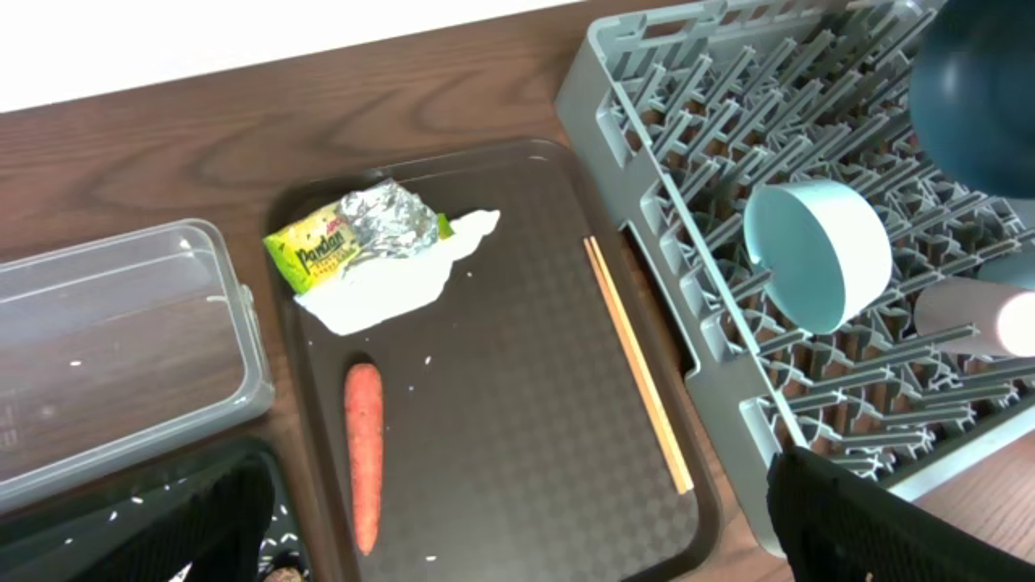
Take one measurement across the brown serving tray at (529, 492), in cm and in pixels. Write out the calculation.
Actual size: about 30.4 cm
Edge pixels: (305, 422), (657, 344)
Size in the image = sqrt((657 - 305)^2 + (422 - 344)^2) = 361 px
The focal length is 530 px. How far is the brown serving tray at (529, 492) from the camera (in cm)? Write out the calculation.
Distance from the camera = focal length * actual size / size in the image = 530 * 30.4 / 361 = 44.6 cm
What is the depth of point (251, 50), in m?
0.492
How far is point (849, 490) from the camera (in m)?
0.076
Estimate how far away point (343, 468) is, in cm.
39.8
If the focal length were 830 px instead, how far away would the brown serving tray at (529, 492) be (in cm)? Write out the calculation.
Distance from the camera = focal length * actual size / size in the image = 830 * 30.4 / 361 = 69.9 cm
